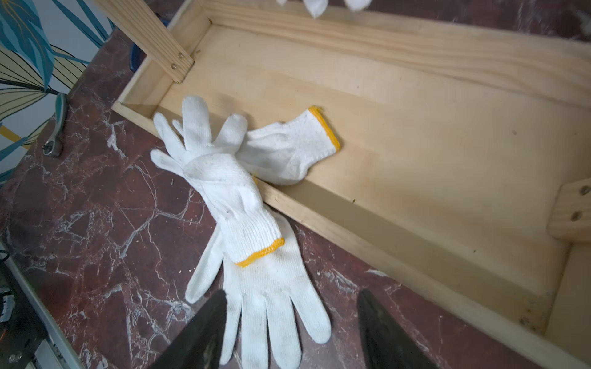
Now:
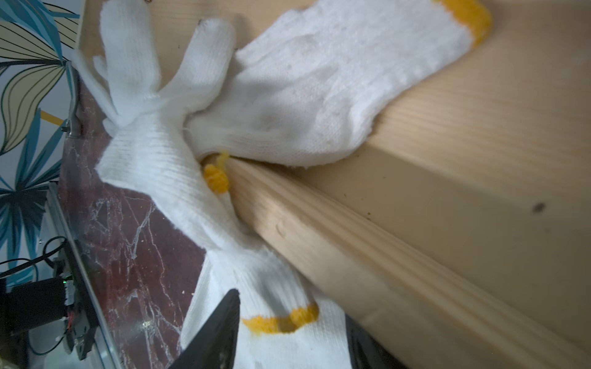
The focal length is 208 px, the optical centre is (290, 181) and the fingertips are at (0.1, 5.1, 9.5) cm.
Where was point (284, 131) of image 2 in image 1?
[273, 169]
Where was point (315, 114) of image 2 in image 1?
[286, 164]
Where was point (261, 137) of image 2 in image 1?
[263, 170]
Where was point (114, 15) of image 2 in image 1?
[191, 104]
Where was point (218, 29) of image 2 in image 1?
[240, 120]
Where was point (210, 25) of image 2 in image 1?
[235, 117]
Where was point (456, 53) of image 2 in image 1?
[331, 152]
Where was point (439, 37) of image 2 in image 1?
[327, 146]
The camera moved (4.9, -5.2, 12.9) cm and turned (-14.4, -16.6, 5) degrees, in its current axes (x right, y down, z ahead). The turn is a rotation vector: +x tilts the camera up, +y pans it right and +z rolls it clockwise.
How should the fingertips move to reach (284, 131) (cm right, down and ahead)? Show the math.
Match in image 1: (273, 169)
Lens distortion: small
Corrected for the turn = (273, 169) rotated by (14.4, 16.6, -5) degrees = (331, 112)
Disparity in x = 331 − 284 = 47 px
Pixels from centre = 331 − 290 = 41 px
Depth = (focal length × move right − pixels from centre × move ahead) / disparity = (208 × 4.9 − 41 × 12.9) / 47 = (1019.2 − 528.9) / 47 = 490.3 / 47 = 10.4 cm
Right of the camera ≈ -0.3 cm
Down from the camera ≈ -2.3 cm
Offset = (right, down, depth) − fingertips = (-0.3, -2.3, 10.4) − (0.1, 5.1, 9.5) = (-0.4, -7.4, 0.9) cm
Would the fingertips close on that exact spot? no
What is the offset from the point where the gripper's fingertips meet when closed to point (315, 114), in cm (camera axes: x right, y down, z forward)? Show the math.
Match in image 1: (286, 164)
Lens distortion: small
Corrected for the turn = (286, 164) rotated by (14.4, 16.6, -5) degrees = (345, 105)
Disparity in x = 345 − 315 = 30 px
Pixels from centre = 345 − 290 = 55 px
Depth = (focal length × move right − pixels from centre × move ahead) / disparity = (208 × 4.9 − 55 × 12.9) / 30 = (1019.2 − 709.5) / 30 = 309.7 / 30 = 10.3 cm
Right of the camera ≈ 1.2 cm
Down from the camera ≈ -3.1 cm
Offset = (right, down, depth) − fingertips = (1.2, -3.1, 10.3) − (0.1, 5.1, 9.5) = (1.1, -8.2, 0.8) cm
Would the fingertips close on that exact spot? no
